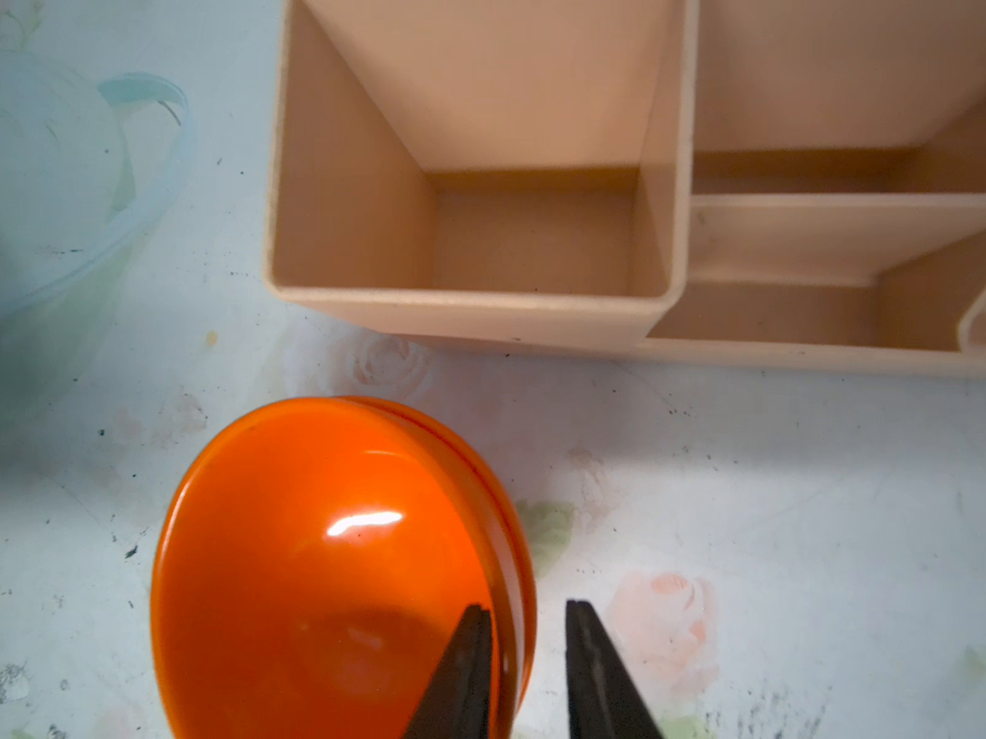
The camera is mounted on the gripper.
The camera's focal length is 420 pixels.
Is the top orange bowl located at column 315, row 577 right of the gripper or left of it? Answer in a sentence.
For the top orange bowl located at column 315, row 577, it's left.

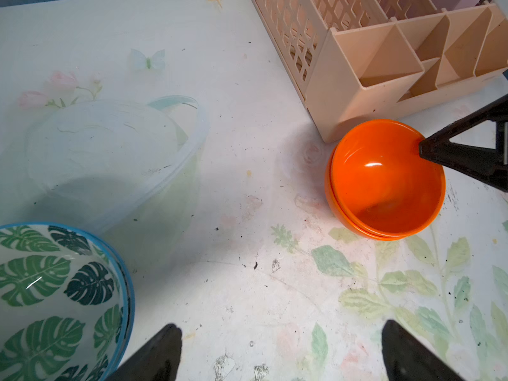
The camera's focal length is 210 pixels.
Is the orange bowls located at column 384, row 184 right of the gripper or left of it? Tell me briefly.
For the orange bowls, it's right.

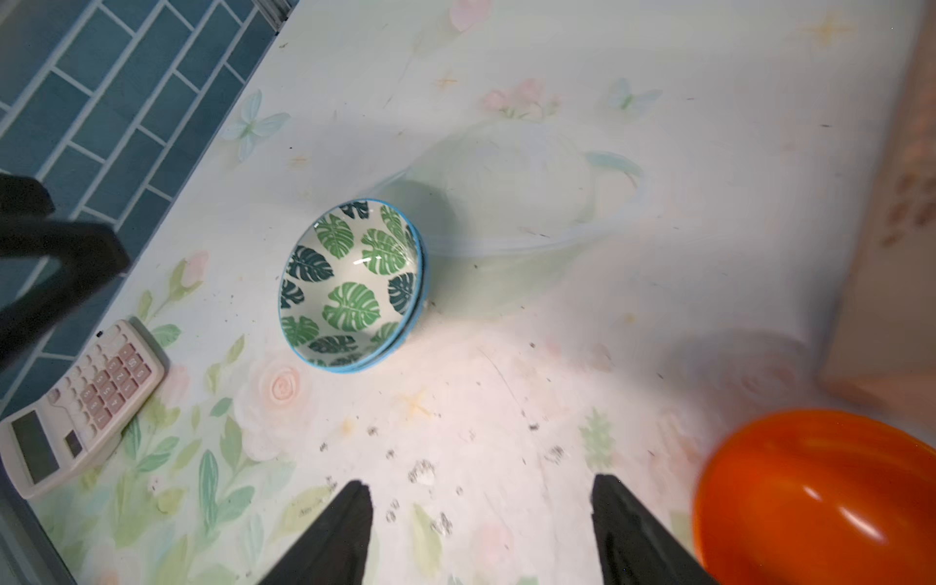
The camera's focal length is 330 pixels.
Is the orange bowl located at column 820, row 496 right of the gripper or left of it? Answer in a sentence.
For the orange bowl located at column 820, row 496, it's right.

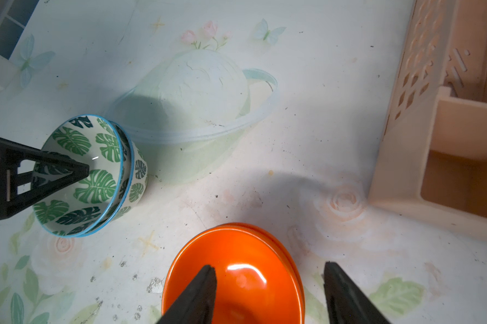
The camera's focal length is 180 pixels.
Is the beige file organizer located at column 469, row 138 right of the gripper or left of it? Answer in a sentence.
For the beige file organizer located at column 469, row 138, it's right.

